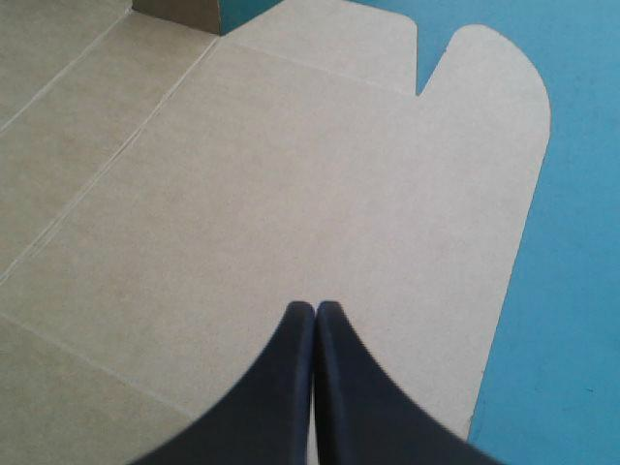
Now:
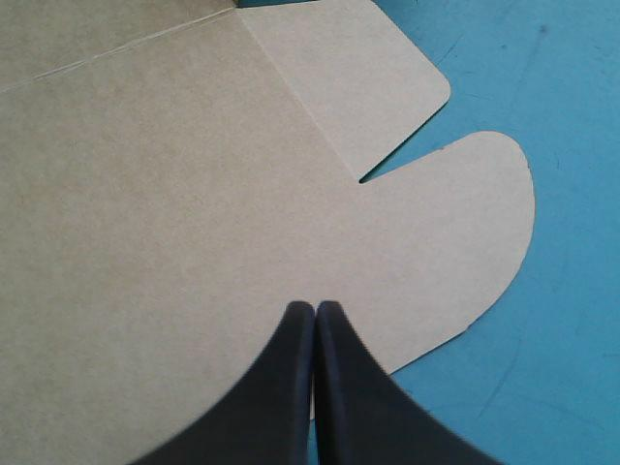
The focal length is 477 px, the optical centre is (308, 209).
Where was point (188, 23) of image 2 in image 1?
[151, 116]
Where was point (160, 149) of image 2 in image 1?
[130, 243]
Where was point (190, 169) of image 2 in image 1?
[160, 260]
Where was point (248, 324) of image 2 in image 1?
hidden
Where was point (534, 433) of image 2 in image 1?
out of view
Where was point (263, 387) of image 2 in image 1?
on the gripper
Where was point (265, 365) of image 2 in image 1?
on the gripper
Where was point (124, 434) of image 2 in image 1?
out of view
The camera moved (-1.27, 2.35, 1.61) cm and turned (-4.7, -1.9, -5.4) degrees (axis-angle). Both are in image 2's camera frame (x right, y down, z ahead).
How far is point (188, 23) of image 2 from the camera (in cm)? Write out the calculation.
Match in image 1: (151, 116)
Lens distortion: small
Without the rotation = (151, 116) rotated by (4.7, 1.9, 5.4) degrees = (177, 62)
Disparity in y = 62 - 23 = 39 px
Pixels from centre = 62 - 209 = -147 px
Depth = (focal length * move down - pixels from centre * move ahead) / disparity = (477 * 2.35 - (-147) * 1.61) / 39 = (1120.95 - (-236.67)) / 39 = 1357.62 / 39 = 34.8 cm
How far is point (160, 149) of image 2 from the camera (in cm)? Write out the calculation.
Match in image 1: (130, 243)
Lens distortion: small
Without the rotation = (130, 243) rotated by (4.7, 1.9, 5.4) degrees = (147, 188)
Disparity in y = 188 - 149 = 39 px
Pixels from centre = 188 - 209 = -21 px
Depth = (focal length * move down - pixels from centre * move ahead) / disparity = (477 * 2.35 - (-21) * 1.61) / 39 = (1120.95 - (-33.81)) / 39 = 1154.76 / 39 = 29.6 cm
